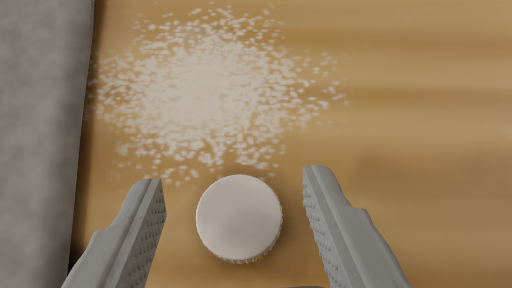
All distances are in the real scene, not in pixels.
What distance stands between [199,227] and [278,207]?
0.035 metres

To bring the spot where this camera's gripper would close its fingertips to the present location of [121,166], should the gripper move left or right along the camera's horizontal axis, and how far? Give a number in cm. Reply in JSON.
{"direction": "left", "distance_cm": 5.7}

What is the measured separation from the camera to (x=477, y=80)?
0.223 metres

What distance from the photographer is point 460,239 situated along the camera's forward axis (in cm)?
19.4

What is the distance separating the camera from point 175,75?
22.5 cm

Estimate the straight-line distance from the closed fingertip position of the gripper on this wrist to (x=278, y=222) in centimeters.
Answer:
2.8

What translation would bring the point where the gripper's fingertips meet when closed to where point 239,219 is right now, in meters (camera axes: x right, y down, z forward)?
(0.002, 0.014, 0.014)

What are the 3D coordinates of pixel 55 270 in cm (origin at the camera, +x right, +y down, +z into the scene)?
(-8.6, 5.4, 18.1)

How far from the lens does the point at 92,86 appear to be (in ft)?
0.733

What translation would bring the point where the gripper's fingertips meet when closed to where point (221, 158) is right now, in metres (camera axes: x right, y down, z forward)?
(-0.008, -0.012, 0.041)

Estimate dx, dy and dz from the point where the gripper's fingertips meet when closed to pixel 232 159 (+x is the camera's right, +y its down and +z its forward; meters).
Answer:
(-0.003, -0.011, 0.041)

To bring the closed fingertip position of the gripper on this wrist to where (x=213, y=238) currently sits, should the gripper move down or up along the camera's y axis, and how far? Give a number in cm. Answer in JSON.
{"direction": "down", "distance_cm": 2.1}

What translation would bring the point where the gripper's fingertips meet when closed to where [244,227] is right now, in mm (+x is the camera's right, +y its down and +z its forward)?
(4, 17, 13)

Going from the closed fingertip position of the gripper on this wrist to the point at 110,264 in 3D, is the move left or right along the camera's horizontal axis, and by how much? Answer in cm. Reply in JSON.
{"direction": "left", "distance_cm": 2.9}

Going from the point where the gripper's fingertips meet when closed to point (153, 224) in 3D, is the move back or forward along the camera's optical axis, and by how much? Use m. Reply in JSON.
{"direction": "back", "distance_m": 0.022}

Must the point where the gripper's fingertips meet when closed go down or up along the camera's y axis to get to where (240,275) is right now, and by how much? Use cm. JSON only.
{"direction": "down", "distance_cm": 4.0}

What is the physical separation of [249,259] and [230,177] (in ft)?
0.120

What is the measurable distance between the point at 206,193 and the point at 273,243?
0.121 ft

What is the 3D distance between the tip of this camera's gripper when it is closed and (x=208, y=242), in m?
0.028

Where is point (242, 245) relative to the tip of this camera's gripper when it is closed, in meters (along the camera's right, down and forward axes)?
(0.003, 0.024, 0.010)
